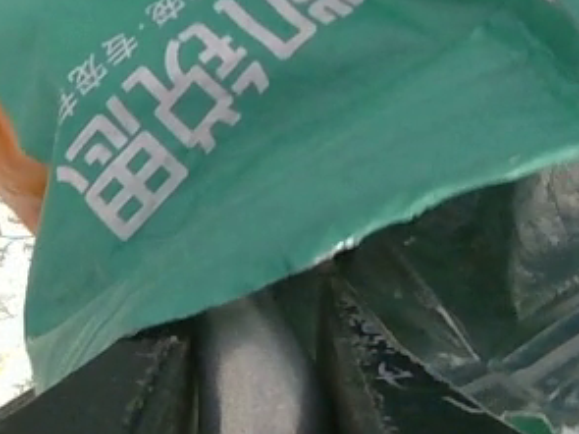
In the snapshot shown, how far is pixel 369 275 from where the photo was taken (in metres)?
0.179

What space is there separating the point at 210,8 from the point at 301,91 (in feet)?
0.078

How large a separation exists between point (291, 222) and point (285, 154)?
0.047 ft

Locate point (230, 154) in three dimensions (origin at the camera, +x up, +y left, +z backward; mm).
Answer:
(10, 9, -134)

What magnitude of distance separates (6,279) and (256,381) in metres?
0.342

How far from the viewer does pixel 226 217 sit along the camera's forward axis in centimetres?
12.5

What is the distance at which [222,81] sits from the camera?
0.458 feet

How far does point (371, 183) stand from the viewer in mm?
120

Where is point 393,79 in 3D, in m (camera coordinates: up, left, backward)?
(0.022, -0.016, -0.133)

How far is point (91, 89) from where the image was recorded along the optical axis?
146 mm

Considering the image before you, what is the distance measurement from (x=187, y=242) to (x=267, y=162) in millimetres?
17

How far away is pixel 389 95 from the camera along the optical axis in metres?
0.131

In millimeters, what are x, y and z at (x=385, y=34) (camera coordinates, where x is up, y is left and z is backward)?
(30, -16, -138)

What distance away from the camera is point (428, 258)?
0.597ft

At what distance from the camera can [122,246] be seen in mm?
135

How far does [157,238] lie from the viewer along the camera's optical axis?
133mm
